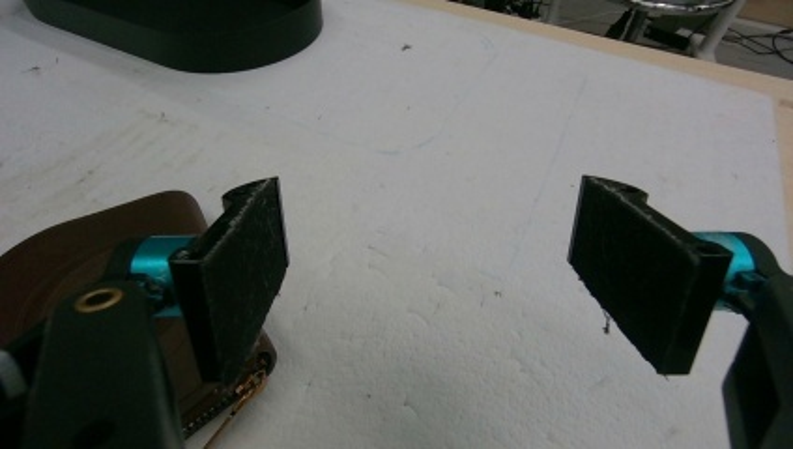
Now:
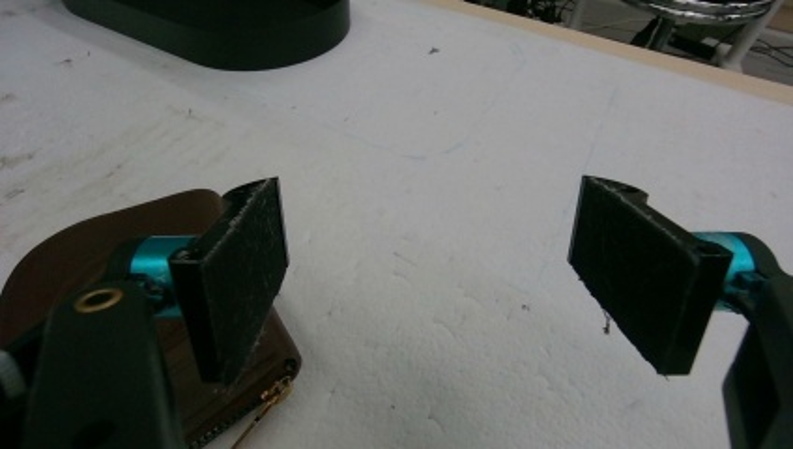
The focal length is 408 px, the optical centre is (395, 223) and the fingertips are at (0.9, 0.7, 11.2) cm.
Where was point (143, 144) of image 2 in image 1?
[115, 149]
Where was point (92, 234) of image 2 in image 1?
[63, 239]
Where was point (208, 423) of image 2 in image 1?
[184, 419]
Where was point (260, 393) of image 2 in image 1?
[236, 388]
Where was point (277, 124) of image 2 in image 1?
[251, 125]
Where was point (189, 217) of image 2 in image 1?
[163, 219]
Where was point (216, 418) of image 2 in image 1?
[191, 413]
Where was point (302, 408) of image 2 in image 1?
[278, 401]
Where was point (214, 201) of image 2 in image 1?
[188, 202]
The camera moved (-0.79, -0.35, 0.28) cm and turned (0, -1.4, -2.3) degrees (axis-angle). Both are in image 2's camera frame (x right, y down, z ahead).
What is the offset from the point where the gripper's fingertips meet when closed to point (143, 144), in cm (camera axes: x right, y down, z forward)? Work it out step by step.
Same point in image 1: (115, 149)
Lens distortion: small
Without the rotation = (115, 149) rotated by (0, 1.4, 2.3) degrees = (133, 139)
Disparity in x = 133 - 143 = -10 px
Pixels from centre = 133 - 395 = -262 px
Depth = (focal length * move right - pixels from centre * move ahead) / disparity = (408 * (-0.79) - (-262) * 0.28) / (-10) = (-322.32 - (-73.36)) / (-10) = -248.96 / (-10) = 24.9 cm
Right of the camera ~ -15.6 cm
Down from the camera ~ -4.9 cm
From the fingertips = (right, down, depth) - fingertips = (-15.6, -4.9, 24.9) - (0.9, 0.7, 11.2) = (-16.5, -5.6, 13.7) cm
Between the fingers? no
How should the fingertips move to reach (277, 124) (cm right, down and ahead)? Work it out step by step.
Same point in image 1: (251, 125)
Lens distortion: small
Without the rotation = (251, 125) rotated by (0, 1.4, 2.3) degrees = (266, 120)
Disparity in x = 266 - 277 = -11 px
Pixels from centre = 266 - 395 = -129 px
Depth = (focal length * move right - pixels from centre * move ahead) / disparity = (408 * (-0.79) - (-129) * 0.28) / (-11) = (-322.32 - (-36.12)) / (-11) = -286.2 / (-11) = 26.0 cm
Right of the camera = (x - centre x) * depth / focal length = (277 - 395) * 26.0 / 408 = -7.5 cm
Down from the camera = (y - centre y) * depth / focal length = (124 - 223) * 26.0 / 408 = -6.3 cm
From the fingertips = (right, down, depth) - fingertips = (-7.5, -6.3, 26.0) - (0.9, 0.7, 11.2) = (-8.4, -7.0, 14.8) cm
Between the fingers? no
